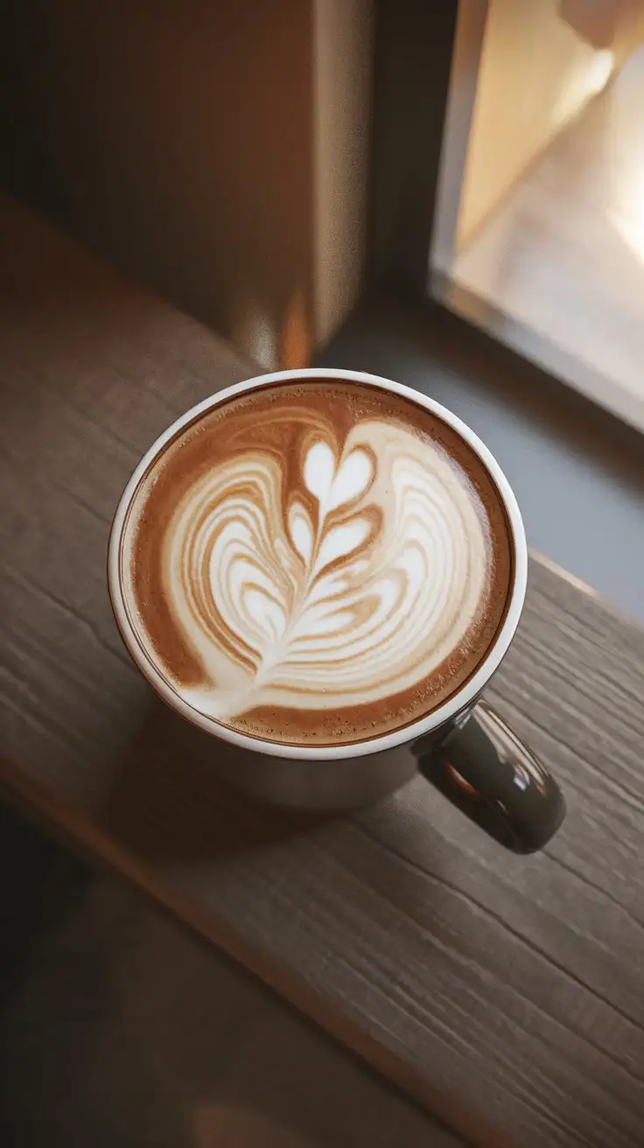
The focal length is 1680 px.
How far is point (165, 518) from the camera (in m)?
0.368
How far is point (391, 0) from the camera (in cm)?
42.3
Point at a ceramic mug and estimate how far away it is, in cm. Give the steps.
Pixel: (404, 751)
Edge pixels: (153, 444), (528, 850)
Span in the image = sqrt((528 - 153)**2 + (850 - 444)**2) = 553 px
True span ~ 12.0 cm
Distance = focal length * true span / span in the image = 1680 * 12.0 / 553 = 36.5 cm
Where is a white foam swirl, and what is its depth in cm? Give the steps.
Pixel: (324, 572)
Edge pixels: (179, 627), (480, 514)
Span in the image = sqrt((480 - 179)**2 + (627 - 514)**2) = 322 px
True span ~ 7.0 cm
Distance = focal length * true span / span in the image = 1680 * 7.0 / 322 = 36.5 cm
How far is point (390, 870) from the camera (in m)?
0.402
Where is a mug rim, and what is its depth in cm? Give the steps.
Pixel: (367, 743)
Edge pixels: (108, 547), (521, 609)
Span in the image = sqrt((521 - 108)**2 + (609 - 547)**2) = 418 px
True span ~ 8.7 cm
Distance = focal length * true span / span in the image = 1680 * 8.7 / 418 = 35.0 cm
